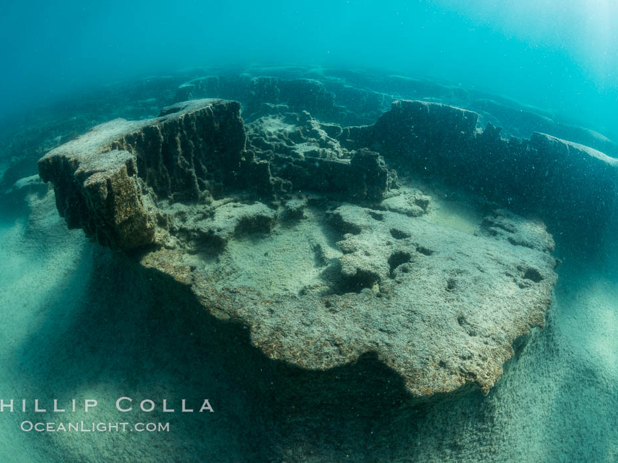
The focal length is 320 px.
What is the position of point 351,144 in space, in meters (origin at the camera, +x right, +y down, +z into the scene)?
(1.49, -3.04, 11.15)

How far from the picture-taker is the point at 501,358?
378cm

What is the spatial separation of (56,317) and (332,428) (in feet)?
20.0

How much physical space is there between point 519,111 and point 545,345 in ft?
86.4

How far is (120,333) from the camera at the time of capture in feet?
17.8

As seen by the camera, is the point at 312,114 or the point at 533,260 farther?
the point at 312,114

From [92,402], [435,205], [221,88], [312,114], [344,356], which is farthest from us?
[221,88]

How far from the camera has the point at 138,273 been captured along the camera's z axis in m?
5.09

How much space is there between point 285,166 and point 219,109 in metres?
2.08

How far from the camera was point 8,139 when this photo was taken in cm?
2028

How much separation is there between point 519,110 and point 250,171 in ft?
91.1

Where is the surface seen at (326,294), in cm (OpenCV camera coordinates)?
(25, 93, 469)

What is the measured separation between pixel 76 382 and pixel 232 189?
4771mm

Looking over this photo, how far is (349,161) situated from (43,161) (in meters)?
6.02

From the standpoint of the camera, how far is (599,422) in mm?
5861

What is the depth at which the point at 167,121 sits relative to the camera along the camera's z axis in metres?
6.18

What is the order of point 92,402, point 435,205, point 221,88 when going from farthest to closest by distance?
point 221,88 → point 435,205 → point 92,402

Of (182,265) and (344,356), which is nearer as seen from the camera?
(344,356)

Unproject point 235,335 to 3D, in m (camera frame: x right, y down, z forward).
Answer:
(-0.90, 1.28, 3.82)

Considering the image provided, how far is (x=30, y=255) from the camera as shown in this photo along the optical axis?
8371 mm

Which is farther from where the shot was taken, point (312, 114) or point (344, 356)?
point (312, 114)

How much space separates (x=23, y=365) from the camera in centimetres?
590

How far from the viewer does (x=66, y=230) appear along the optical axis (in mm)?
8178
